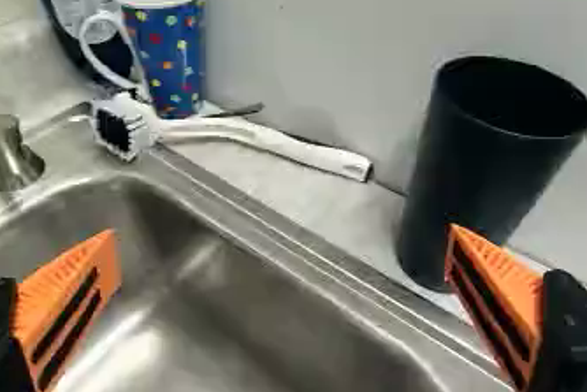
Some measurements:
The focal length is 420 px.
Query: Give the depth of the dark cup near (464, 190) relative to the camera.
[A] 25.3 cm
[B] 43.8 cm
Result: A
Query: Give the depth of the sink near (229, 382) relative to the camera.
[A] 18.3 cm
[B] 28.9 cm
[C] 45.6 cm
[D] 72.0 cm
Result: C
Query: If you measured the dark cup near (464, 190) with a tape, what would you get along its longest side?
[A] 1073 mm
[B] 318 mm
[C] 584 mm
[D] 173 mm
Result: D
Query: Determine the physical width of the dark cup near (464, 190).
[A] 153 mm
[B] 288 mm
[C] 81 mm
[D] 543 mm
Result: C
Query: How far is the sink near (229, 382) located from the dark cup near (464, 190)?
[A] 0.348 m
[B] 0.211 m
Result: A
